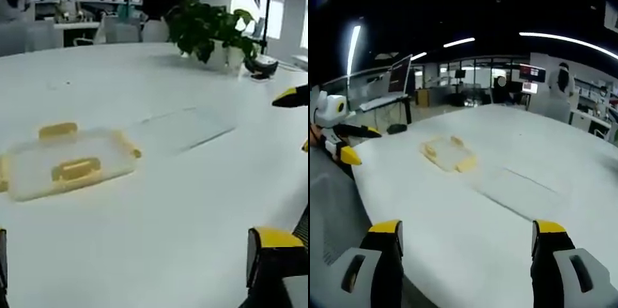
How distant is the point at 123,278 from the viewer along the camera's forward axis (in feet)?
0.580

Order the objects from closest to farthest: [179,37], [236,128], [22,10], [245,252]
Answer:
1. [245,252]
2. [236,128]
3. [179,37]
4. [22,10]

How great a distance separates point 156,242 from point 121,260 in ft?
0.130

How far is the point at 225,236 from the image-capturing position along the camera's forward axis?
223 millimetres

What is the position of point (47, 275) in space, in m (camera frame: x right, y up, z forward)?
(-0.090, -0.111, 0.164)

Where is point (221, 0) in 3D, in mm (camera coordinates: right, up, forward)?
(1901, 4044, 4900)

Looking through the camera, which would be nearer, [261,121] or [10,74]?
[261,121]

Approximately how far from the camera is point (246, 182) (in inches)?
11.76

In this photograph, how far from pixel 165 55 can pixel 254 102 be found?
54.1 centimetres

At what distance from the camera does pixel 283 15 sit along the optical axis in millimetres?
3963

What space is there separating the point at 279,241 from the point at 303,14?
19.133ft

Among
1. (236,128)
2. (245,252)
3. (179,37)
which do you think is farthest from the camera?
(179,37)

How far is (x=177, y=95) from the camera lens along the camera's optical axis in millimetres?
547

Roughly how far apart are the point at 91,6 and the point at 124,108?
202.17 inches

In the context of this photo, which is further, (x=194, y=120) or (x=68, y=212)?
(x=194, y=120)

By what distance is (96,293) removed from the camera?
16.1cm

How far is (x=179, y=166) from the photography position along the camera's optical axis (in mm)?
318

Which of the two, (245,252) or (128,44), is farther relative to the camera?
(128,44)

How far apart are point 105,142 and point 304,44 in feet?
18.283

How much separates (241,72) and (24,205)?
92.0cm

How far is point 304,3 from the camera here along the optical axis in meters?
3.493

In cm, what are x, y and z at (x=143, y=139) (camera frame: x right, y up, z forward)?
(-1.6, 2.3, 36.5)

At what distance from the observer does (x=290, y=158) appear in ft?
1.170
